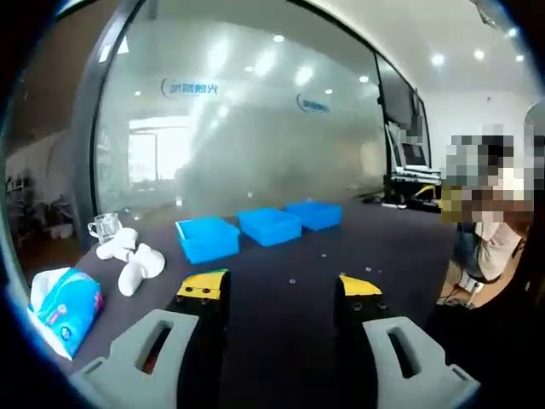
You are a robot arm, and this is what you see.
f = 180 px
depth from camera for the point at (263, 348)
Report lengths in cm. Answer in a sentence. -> Seen from the camera, the point at (263, 348) lies at a depth of 13.6 centimetres.
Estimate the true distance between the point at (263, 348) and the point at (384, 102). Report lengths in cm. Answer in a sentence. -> A string stretched from the point at (263, 348) to the point at (384, 102) would measure 90.8 centimetres.
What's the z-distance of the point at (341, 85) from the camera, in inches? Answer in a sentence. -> Seen from the camera, the point at (341, 85) lies at a depth of 38.8 inches.
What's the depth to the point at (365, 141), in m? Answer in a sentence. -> The depth of the point at (365, 141) is 1.148 metres.
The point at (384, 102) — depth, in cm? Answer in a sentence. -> In camera coordinates, the point at (384, 102) has a depth of 62.7 centimetres.
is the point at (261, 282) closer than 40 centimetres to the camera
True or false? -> True.
